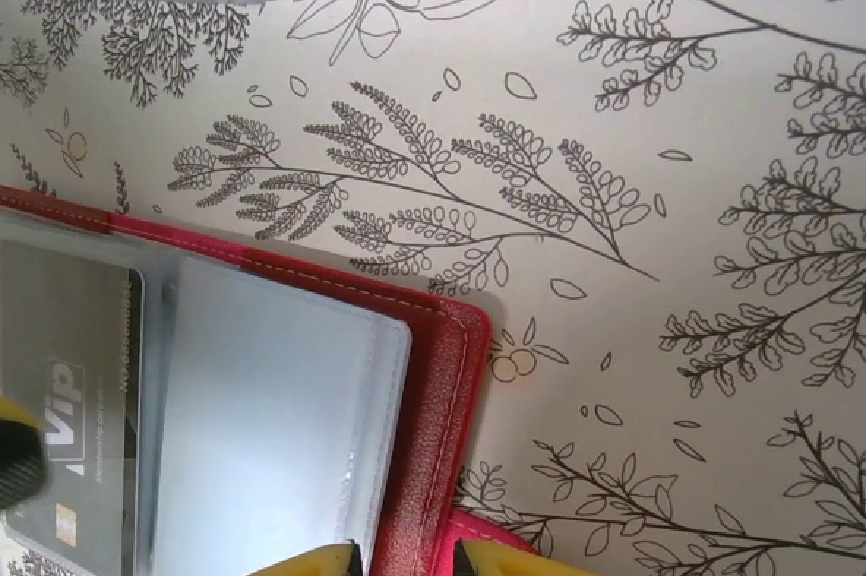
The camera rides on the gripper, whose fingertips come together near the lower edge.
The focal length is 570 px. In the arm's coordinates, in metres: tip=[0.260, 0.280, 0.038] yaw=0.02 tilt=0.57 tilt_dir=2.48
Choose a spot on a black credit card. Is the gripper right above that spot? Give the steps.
Black credit card: at (70, 307)
Going straight down, the gripper lands at: (460, 517)
Error right in the picture ≈ -0.099 m
Error up in the picture ≈ 0.044 m
Picture right, in the arm's axes = (cos(yaw), sin(yaw)) = (cos(0.02), sin(0.02)) = (1.000, 0.020)
Picture up, in the arm's axes = (-sin(yaw), cos(yaw)) = (-0.020, 1.000)
Move = error right · picture right + error up · picture up = -0.099 · (1.000, 0.020) + 0.044 · (-0.020, 1.000) = (-0.100, 0.042) m
New position = tip + move = (0.260, 0.280) + (-0.100, 0.042) = (0.160, 0.322) m
Length of the move = √((-0.100)² + 0.042²) = 0.108 m
Lined up (within 0.02 m)? 0.108 ≥ 0.02, so no
